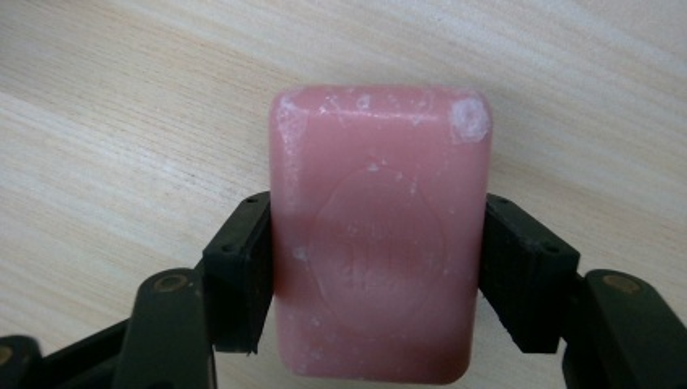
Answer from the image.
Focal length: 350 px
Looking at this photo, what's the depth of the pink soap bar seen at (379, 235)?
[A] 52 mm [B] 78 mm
[B] 78 mm
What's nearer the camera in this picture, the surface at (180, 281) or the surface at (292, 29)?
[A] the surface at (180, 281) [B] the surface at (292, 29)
[A] the surface at (180, 281)
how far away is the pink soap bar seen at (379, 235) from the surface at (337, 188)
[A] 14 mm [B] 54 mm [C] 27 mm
[A] 14 mm
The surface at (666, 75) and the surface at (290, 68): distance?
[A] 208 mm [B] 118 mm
[B] 118 mm
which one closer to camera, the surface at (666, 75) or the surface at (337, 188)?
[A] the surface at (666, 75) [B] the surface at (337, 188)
[B] the surface at (337, 188)
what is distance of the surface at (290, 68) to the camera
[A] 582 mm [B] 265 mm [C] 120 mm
[C] 120 mm
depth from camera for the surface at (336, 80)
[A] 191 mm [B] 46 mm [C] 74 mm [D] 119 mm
[D] 119 mm
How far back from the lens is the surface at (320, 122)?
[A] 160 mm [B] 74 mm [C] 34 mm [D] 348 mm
[B] 74 mm
